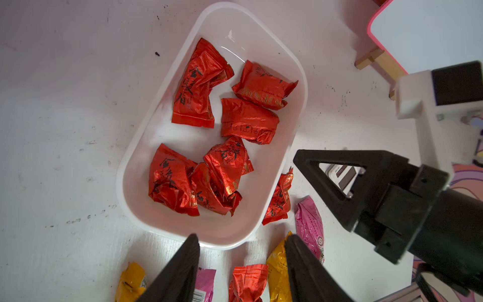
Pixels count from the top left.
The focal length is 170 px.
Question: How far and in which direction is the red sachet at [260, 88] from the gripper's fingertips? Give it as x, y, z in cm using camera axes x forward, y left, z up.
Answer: (13.3, -2.5, 12.6)

